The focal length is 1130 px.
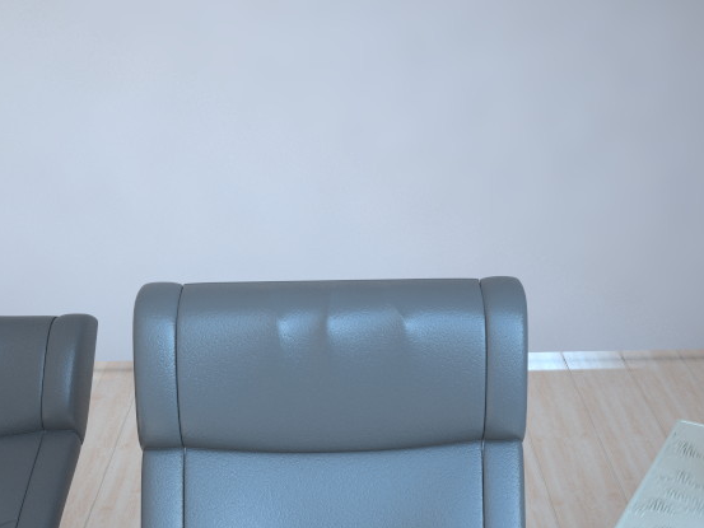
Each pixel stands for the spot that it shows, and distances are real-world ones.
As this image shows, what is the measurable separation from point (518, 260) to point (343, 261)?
71 cm

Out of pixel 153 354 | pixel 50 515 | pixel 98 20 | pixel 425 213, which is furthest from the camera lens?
pixel 425 213

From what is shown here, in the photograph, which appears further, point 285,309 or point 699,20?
point 699,20

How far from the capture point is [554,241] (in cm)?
454

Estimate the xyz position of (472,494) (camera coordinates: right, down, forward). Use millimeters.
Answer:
(224, 425, 2092)

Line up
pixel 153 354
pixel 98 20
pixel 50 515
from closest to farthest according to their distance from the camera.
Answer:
pixel 153 354
pixel 50 515
pixel 98 20

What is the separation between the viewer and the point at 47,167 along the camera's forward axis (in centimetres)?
442

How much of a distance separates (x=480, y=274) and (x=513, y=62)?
0.87 metres

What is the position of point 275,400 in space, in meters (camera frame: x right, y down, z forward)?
(-0.14, 0.25, 2.10)

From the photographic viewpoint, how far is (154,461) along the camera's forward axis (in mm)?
2117

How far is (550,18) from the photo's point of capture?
13.9ft

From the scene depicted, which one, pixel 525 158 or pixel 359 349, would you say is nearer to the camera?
pixel 359 349

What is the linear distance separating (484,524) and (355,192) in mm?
2524

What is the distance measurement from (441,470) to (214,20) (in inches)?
101

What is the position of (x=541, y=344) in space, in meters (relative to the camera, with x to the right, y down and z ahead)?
(0.79, 0.33, 4.70)

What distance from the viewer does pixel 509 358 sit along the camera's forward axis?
2.07m

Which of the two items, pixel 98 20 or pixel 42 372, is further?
pixel 98 20

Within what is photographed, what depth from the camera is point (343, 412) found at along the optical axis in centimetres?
211

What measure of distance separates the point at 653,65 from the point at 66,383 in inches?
104

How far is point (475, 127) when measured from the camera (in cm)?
438

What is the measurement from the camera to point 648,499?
2.80 m

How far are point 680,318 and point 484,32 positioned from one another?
1470mm

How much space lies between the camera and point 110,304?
462 centimetres
